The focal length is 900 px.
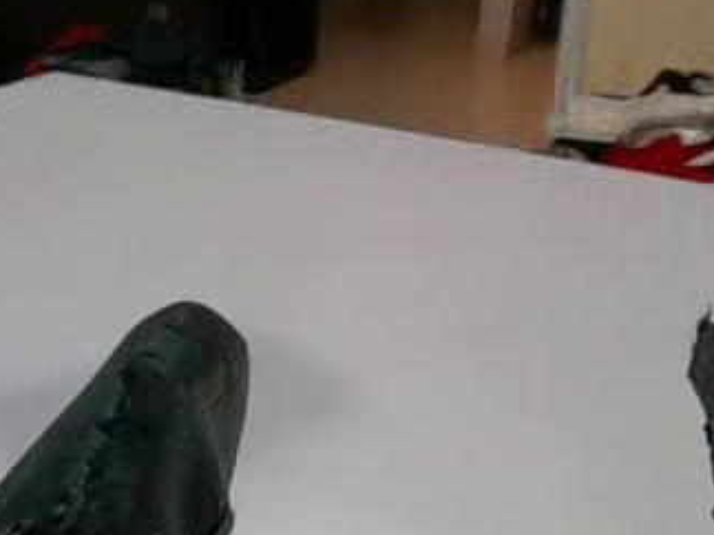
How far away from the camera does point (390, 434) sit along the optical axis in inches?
13.48

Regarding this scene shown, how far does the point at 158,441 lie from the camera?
74 mm

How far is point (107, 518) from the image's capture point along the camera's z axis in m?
0.066

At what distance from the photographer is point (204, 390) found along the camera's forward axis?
86mm

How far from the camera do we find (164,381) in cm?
8.1

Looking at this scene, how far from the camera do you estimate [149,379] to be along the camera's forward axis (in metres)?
0.080

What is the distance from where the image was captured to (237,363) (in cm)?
9.9
